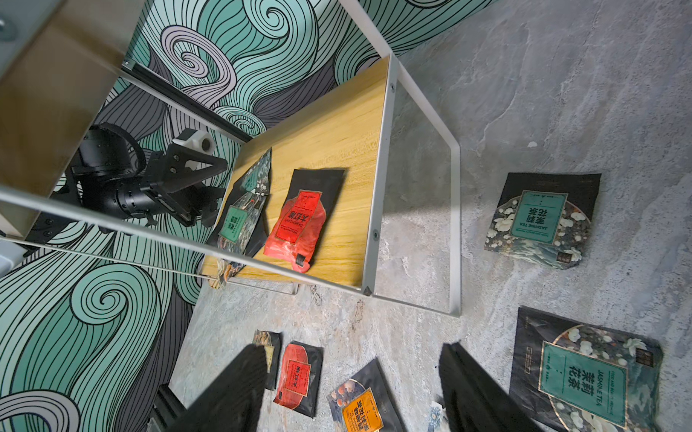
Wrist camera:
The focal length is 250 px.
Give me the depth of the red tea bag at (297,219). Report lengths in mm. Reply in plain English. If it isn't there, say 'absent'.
The distance between the camera and the red tea bag at (297,219) comes out to 227 mm.
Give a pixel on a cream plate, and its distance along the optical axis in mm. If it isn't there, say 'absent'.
absent
